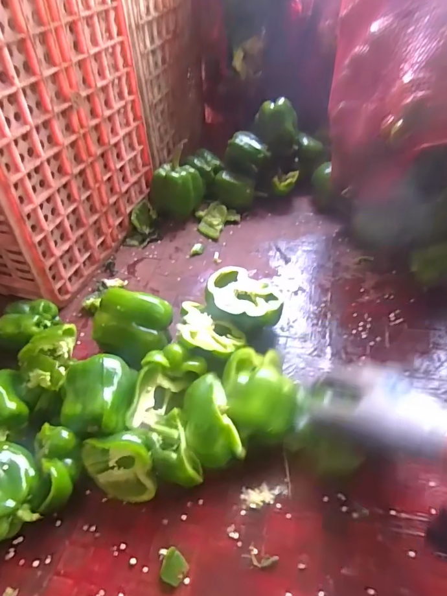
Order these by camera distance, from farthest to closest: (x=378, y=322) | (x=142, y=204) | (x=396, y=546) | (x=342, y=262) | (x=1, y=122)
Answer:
(x=142, y=204) → (x=342, y=262) → (x=378, y=322) → (x=1, y=122) → (x=396, y=546)

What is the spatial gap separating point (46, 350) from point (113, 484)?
0.179 metres

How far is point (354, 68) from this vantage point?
597 mm

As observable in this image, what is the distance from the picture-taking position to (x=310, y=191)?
2.804 ft

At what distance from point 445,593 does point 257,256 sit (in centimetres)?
50.8

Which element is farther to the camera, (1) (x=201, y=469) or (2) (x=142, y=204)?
(2) (x=142, y=204)

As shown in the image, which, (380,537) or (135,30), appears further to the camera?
(135,30)

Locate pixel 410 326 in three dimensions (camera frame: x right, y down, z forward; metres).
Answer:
(0.265, 0.040, 0.576)

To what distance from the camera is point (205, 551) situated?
0.379 meters

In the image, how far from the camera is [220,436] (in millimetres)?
399

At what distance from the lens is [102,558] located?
377 mm

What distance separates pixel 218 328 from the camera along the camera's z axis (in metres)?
0.534

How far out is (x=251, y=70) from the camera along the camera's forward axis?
95.7 cm

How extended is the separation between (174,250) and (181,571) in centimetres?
50.9

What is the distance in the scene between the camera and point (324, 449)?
41.2cm

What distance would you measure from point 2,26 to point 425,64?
484 millimetres

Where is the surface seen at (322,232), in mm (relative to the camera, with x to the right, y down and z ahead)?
(184, -122, 756)

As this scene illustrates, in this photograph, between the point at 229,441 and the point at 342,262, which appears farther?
the point at 342,262

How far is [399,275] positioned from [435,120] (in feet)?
0.795

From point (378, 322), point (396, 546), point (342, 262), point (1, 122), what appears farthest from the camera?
point (342, 262)

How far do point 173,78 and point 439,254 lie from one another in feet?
2.214

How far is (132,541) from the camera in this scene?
38.7 cm

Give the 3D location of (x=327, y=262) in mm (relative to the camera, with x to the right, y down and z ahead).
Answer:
(178, -60, 695)
